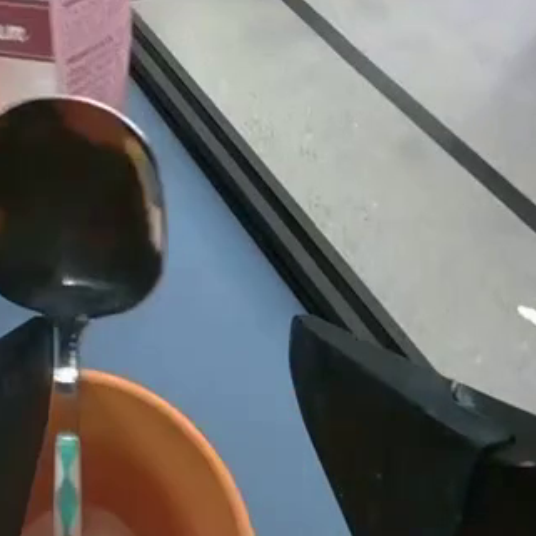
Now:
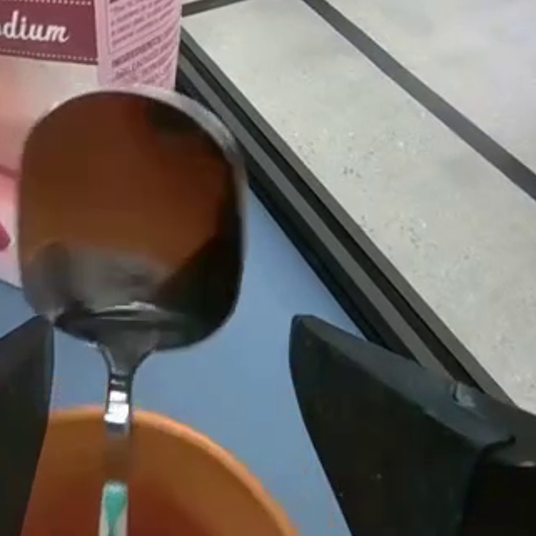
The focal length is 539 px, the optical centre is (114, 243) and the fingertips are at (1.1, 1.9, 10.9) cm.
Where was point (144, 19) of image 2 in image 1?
[96, 22]
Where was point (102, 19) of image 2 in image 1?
[58, 22]
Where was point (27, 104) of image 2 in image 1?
out of view
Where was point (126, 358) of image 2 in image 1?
[73, 325]
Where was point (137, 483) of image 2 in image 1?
[89, 435]
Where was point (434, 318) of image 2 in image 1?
[364, 290]
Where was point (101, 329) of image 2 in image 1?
[52, 302]
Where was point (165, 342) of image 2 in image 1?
[104, 309]
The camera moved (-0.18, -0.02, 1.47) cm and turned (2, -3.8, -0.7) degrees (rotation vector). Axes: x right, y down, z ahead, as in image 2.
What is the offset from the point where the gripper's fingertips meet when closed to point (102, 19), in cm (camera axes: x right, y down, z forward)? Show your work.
In image 1: (58, 22)
Lens distortion: small
Without the rotation = (58, 22) rotated by (-2, 3.8, 0.7) degrees = (97, 44)
Disparity in y = 44 − 19 = 25 px
Pixels from centre = 44 − 243 = -199 px
Depth = (focal length × move down − pixels from centre × move ahead) ÷ disparity = (539 × (-0.02) − (-199) × 1.47) ÷ 25 = (-10.78 − (-292.53)) ÷ 25 = 281.75 ÷ 25 = 11.3 cm
Right of the camera = (x − centre x) × depth ÷ focal length = (102 − 114) × 11.3 ÷ 539 = -0.3 cm
Down from the camera = (y − centre y) × depth ÷ focal length = (19 − 243) × 11.3 ÷ 539 = -4.7 cm
Offset = (right, down, depth) − fingertips = (-0.3, -4.7, 11.3) − (1.1, 1.9, 10.9) = (-1.4, -6.6, 0.4) cm
Between the fingers? no
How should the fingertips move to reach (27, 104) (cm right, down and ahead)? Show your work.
In image 1: out of view, so can't triangulate
Estimated depth ≈ 14.3 cm
Right of the camera = (x − centre x) × depth ÷ focal length = (27 − 114) × 14.3 ÷ 539 = -2.3 cm
Down from the camera = (y − centre y) × depth ÷ focal length = (104 − 243) × 14.3 ÷ 539 = -3.7 cm
Offset = (right, down, depth) − fingertips = (-2.3, -3.7, 14.3) − (1.1, 1.9, 10.9) = (-3.4, -5.6, 3.4) cm
Between the fingers? no
